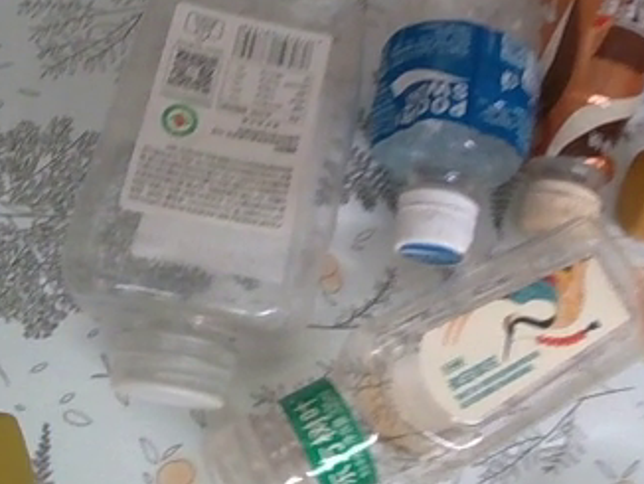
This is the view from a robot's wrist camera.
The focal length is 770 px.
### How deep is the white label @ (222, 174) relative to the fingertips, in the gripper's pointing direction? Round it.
0.17m

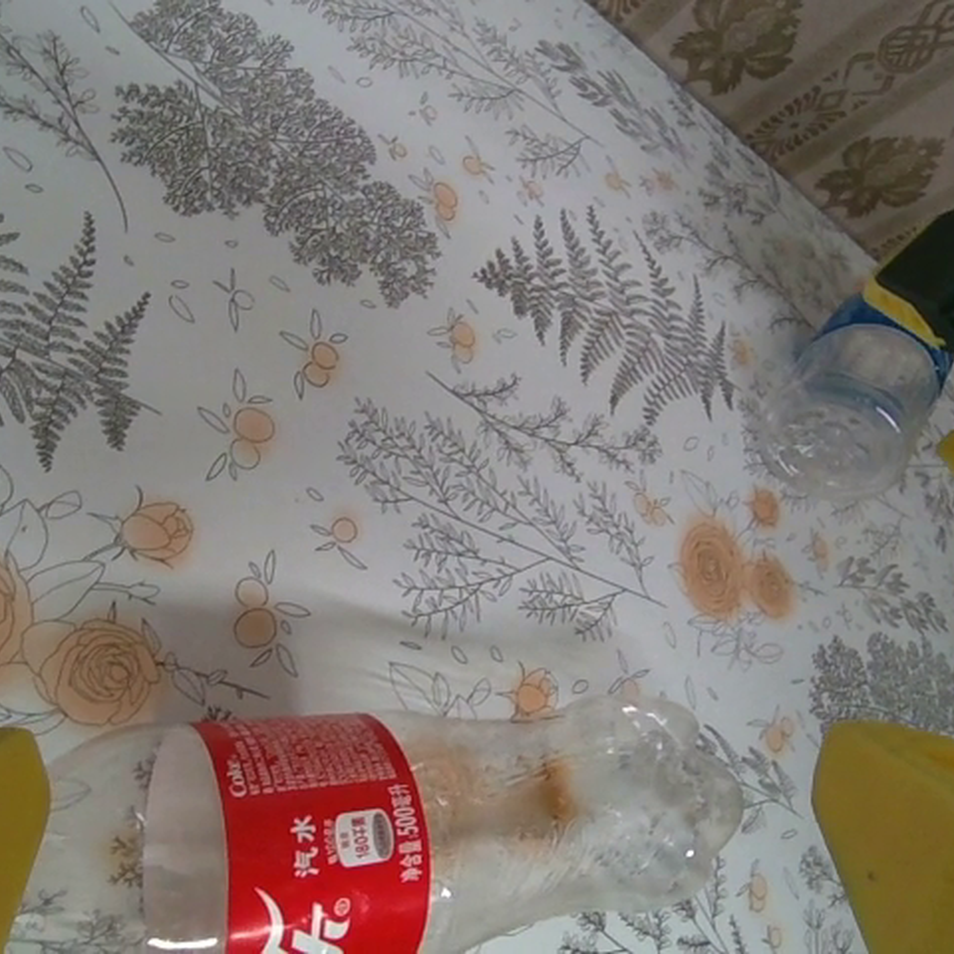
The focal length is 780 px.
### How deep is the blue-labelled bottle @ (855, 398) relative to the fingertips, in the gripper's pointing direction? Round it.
0.29m

